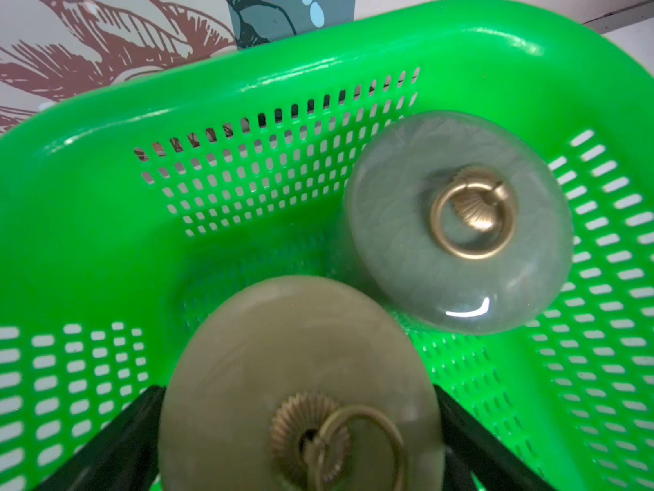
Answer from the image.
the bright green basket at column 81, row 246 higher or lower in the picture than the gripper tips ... higher
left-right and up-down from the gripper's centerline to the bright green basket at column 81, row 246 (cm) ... 9 left / 3 up
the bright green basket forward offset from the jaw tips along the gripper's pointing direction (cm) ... 4
